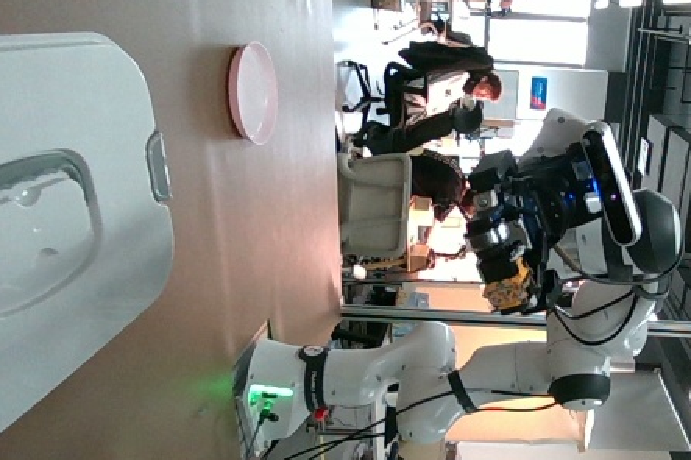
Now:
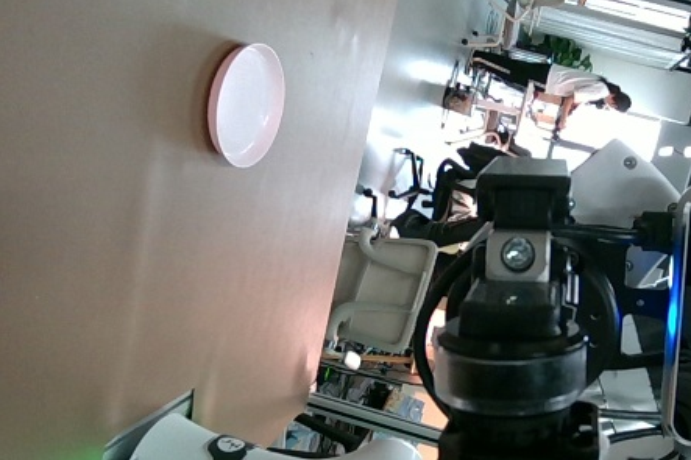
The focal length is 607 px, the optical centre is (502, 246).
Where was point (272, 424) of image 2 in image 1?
[321, 335]
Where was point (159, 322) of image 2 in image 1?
[239, 275]
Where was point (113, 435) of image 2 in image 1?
[233, 361]
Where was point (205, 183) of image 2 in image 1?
[241, 163]
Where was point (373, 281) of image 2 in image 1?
[361, 200]
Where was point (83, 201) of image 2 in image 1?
[181, 204]
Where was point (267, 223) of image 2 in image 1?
[284, 180]
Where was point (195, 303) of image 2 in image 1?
[255, 255]
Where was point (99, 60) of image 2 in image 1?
[166, 100]
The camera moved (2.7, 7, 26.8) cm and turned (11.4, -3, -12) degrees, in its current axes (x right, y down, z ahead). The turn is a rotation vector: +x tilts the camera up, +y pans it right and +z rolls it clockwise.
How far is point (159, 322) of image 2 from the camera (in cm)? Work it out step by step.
Match in image 1: (239, 275)
Lens distortion: small
Without the rotation = (239, 275) rotated by (-11.4, 3, 12) degrees = (258, 343)
Parallax in x = 258 − 159 = 99 px
Pixels from centre = 258 − 502 = -244 px
Depth = (focal length × move right − pixels from centre × move ahead) / parallax = (607 × 2.7 − (-244) × 26.8) / 99 = (1638.9 − (-6539.2)) / 99 = 8178.1 / 99 = 82.6 cm
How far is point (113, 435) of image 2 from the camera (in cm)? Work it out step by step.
Match in image 1: (233, 361)
Lens distortion: small
Without the rotation = (233, 361) rotated by (-11.4, 3, 12) degrees = (227, 429)
Parallax in x = 227 − 113 = 114 px
Pixels from centre = 227 − 502 = -275 px
Depth = (focal length × move right − pixels from centre × move ahead) / parallax = (607 × 2.7 − (-275) × 26.8) / 114 = (1638.9 − (-7370)) / 114 = 9008.9 / 114 = 79.0 cm
